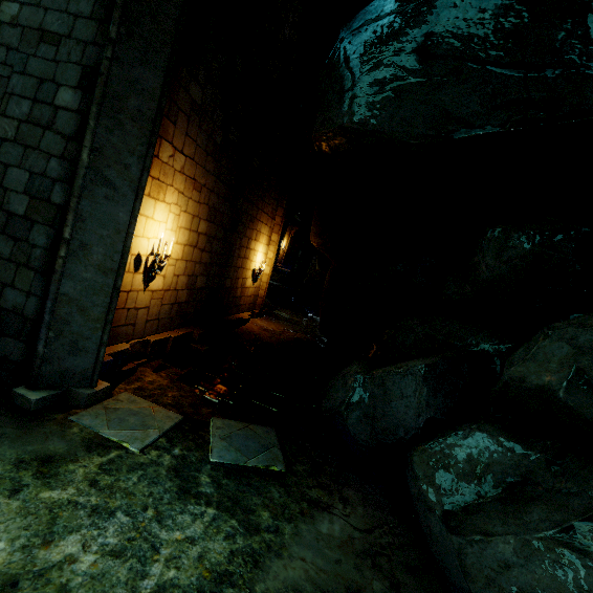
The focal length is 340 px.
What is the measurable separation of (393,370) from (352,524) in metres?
2.29

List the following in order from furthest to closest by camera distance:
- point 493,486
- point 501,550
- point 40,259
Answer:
point 40,259 → point 493,486 → point 501,550

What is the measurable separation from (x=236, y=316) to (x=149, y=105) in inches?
292

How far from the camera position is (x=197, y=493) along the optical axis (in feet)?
12.7

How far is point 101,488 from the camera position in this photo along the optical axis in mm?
3451

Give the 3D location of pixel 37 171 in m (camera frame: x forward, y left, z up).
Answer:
(4.87, 3.73, 1.79)

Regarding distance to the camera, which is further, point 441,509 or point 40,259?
point 40,259

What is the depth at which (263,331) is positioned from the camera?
12.2 m

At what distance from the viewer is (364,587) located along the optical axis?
11.5 feet

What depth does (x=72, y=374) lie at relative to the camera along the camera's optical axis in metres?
4.70

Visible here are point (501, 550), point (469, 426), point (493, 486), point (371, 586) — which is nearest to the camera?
point (501, 550)

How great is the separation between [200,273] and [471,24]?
22.4 ft

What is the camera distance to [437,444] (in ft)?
15.0

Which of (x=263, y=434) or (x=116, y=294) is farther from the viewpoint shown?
(x=263, y=434)

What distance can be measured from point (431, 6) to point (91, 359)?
23.2ft

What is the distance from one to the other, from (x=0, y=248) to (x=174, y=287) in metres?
3.01

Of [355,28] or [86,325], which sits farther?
[355,28]

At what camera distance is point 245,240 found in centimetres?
1077

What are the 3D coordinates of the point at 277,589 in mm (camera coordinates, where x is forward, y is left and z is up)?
(3081, 186, -2772)

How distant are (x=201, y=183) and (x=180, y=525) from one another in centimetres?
631

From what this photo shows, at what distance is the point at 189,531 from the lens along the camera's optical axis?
3.32m

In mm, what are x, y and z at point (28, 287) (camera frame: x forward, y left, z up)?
(4765, 3806, 120)

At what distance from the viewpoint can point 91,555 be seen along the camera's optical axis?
2762 mm
